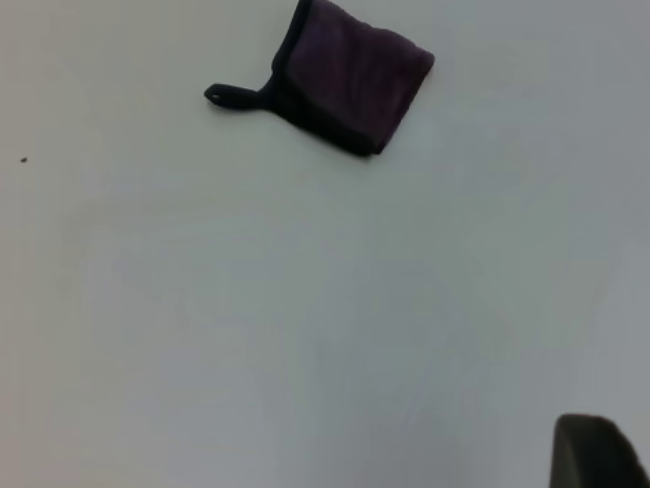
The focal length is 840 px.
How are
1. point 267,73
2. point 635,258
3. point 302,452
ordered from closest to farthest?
1. point 302,452
2. point 635,258
3. point 267,73

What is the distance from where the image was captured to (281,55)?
2.008 ft

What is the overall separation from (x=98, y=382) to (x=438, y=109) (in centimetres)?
30.9

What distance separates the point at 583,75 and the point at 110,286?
38.5cm

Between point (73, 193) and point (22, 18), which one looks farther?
point (22, 18)

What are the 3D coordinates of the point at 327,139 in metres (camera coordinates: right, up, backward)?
(0.001, 0.075, -0.598)

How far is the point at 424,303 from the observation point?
0.53 m

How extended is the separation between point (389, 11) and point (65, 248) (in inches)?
12.42

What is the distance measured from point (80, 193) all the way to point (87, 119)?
6.4 cm

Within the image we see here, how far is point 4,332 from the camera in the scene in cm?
50.8

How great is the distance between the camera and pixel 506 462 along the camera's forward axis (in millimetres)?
481

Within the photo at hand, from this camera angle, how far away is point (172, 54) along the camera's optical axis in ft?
2.08

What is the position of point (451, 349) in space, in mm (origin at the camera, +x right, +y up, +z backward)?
(78, -65, -517)

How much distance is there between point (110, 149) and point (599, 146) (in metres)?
0.35

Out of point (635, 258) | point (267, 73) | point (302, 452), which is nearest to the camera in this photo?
point (302, 452)

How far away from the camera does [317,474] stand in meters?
0.47

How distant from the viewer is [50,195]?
56.2 centimetres

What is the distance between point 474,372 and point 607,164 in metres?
0.20

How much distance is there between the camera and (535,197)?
0.58 metres

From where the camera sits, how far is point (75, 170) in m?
0.57

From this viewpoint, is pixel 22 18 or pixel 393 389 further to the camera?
pixel 22 18

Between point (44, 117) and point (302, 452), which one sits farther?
point (44, 117)

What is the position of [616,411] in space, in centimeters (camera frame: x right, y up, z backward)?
(17.4, -10.0, -50.0)
